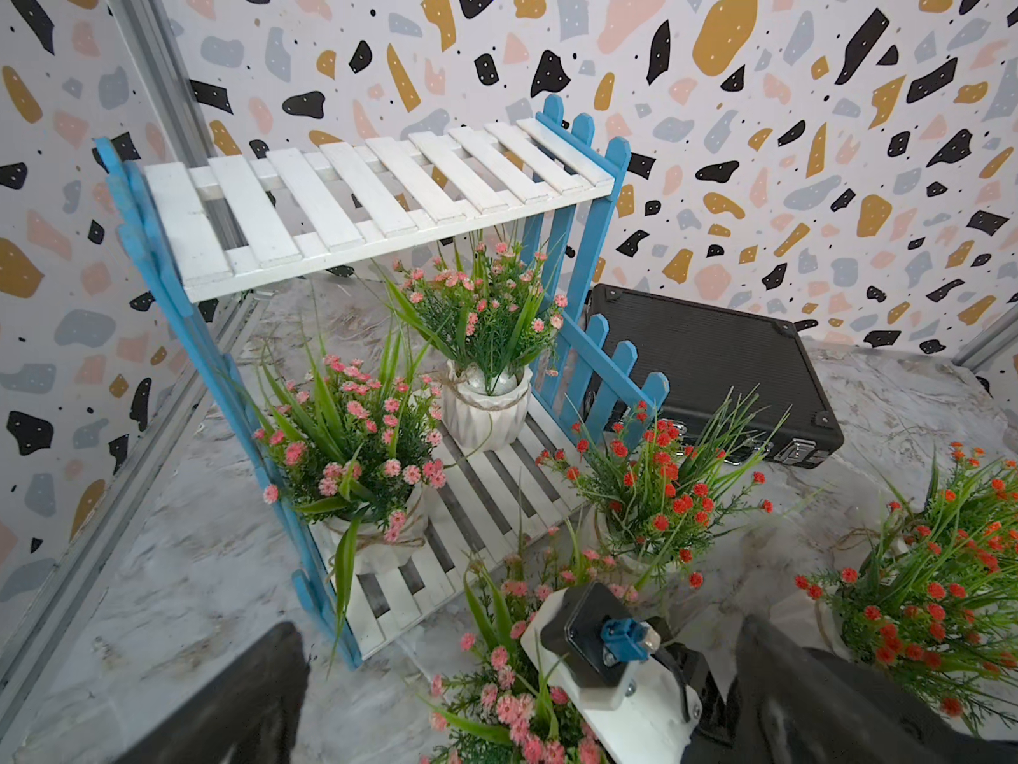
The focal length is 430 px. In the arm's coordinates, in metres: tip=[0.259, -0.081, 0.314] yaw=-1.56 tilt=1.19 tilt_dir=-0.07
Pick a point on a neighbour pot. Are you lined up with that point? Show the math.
Neighbour pot: at (483, 420)
Going straight down, the gripper lands at: (447, 744)
Offset right in the picture ≈ 0.007 m
Offset up in the picture ≈ 0.232 m
Picture right, in the arm's axes = (cos(yaw), sin(yaw)) = (cos(-1.56), sin(-1.56)) = (0.011, -1.000)
Picture up, in the arm's axes = (-sin(yaw), cos(yaw)) = (1.000, 0.011)
Move = offset right × picture right + offset up × picture up = 0.007 × (0.011, -1.000) + 0.232 × (1.000, 0.011) = (0.232, -0.004) m
Goal = tip + move = (0.259, -0.081) + (0.232, -0.004) = (0.491, -0.085) m
Length of the move = √(0.232² + (-0.004)²) = 0.232 m
Lined up (within 0.02 m)? 0.232 ≥ 0.02, so no
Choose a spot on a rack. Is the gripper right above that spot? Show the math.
Rack: at (499, 486)
Going straight down, the gripper lands at: (447, 744)
Offset right in the picture ≈ 0.032 m
Offset up in the picture ≈ 0.196 m
Picture right, in the arm's axes = (cos(yaw), sin(yaw)) = (cos(-1.56), sin(-1.56)) = (0.011, -1.000)
Picture up, in the arm's axes = (-sin(yaw), cos(yaw)) = (1.000, 0.011)
Move = offset right × picture right + offset up × picture up = 0.032 × (0.011, -1.000) + 0.196 × (1.000, 0.011) = (0.196, -0.030) m
Goal = tip + move = (0.259, -0.081) + (0.196, -0.030) = (0.455, -0.111) m
Length of the move = √(0.196² + (-0.030)²) = 0.198 m
Lined up (within 0.02 m)? 0.198 ≥ 0.02, so no
